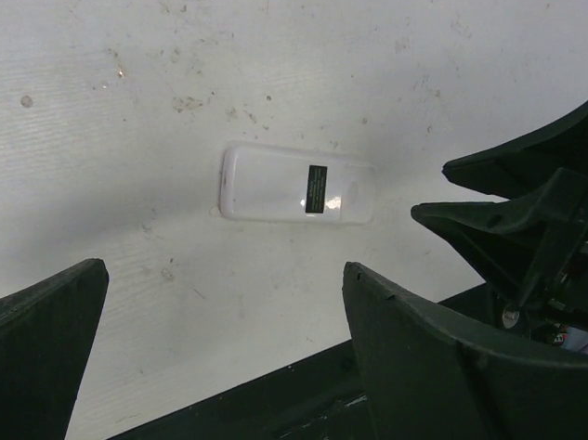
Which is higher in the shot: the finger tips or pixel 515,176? In the shot, pixel 515,176 appears higher than the finger tips.
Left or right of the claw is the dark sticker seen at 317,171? To center on the dark sticker seen at 317,171, the arm must translate right.
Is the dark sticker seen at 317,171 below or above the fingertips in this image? The dark sticker seen at 317,171 appears above the fingertips in the image.
